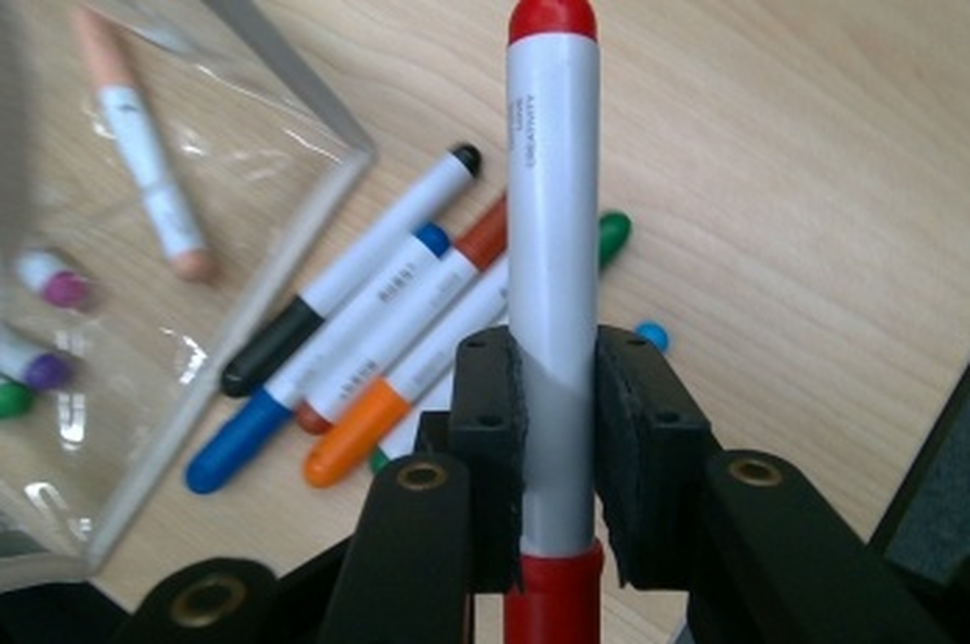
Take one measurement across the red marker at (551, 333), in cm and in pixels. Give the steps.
Real span ≈ 1.4 cm
Edge pixels: (512, 333), (593, 333)
Span in pixels = 593 - 512 = 81 px
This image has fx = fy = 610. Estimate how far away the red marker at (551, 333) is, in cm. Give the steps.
Depth = focal length · real span / span in pixels = 610 · 1.4 / 81 = 10.5 cm
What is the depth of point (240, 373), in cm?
22.8
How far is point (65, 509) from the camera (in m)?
0.238
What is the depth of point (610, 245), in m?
0.231
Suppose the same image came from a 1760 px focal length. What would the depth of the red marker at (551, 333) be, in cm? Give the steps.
Depth = focal length · real span / span in pixels = 1760 · 1.4 / 81 = 30.4 cm
